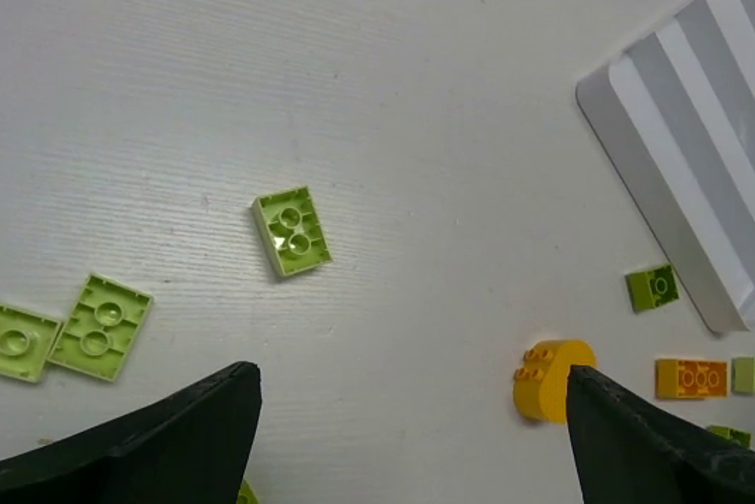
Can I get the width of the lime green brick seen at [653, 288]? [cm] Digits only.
4.1
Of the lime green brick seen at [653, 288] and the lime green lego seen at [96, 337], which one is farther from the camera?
lime green brick
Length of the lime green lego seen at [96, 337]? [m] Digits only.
0.047
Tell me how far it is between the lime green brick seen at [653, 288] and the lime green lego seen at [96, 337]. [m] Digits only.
0.393
